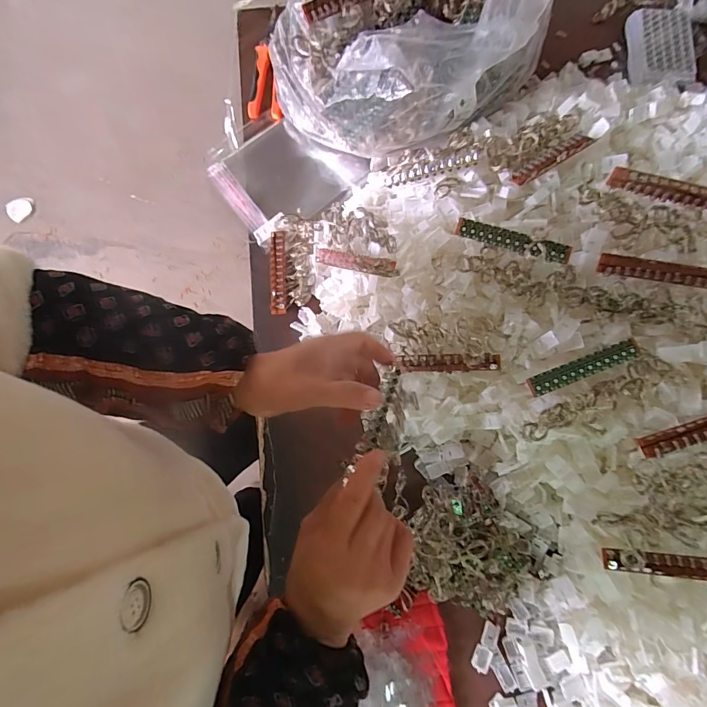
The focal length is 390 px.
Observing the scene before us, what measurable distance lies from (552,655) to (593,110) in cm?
69.2

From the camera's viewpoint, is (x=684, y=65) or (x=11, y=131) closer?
(x=684, y=65)

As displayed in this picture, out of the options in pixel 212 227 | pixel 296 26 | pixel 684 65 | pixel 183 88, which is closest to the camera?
pixel 296 26

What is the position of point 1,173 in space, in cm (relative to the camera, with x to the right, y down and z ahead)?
(-124.1, -63.4, 142.6)

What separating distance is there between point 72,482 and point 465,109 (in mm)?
553

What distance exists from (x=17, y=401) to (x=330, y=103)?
483 mm

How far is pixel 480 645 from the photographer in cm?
49.7

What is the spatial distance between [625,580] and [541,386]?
0.254m

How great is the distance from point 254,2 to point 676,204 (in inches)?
30.28

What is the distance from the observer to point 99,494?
22.0 cm

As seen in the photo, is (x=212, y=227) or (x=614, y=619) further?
(x=212, y=227)

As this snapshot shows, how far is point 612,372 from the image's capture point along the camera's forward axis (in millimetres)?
422

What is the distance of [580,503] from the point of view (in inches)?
17.22

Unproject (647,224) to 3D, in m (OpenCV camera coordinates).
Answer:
(0.341, -0.150, 0.450)

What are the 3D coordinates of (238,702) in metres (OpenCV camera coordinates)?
(-0.078, 0.239, 0.268)

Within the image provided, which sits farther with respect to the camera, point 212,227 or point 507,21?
point 212,227

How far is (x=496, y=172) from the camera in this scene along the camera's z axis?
0.488 meters

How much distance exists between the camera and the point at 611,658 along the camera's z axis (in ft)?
1.471

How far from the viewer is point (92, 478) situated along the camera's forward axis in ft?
0.724

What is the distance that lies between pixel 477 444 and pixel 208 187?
4.415ft

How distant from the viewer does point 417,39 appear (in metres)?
0.430

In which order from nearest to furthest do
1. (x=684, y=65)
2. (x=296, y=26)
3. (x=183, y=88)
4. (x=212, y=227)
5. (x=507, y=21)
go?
(x=507, y=21)
(x=296, y=26)
(x=684, y=65)
(x=212, y=227)
(x=183, y=88)

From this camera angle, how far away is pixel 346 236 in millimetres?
538
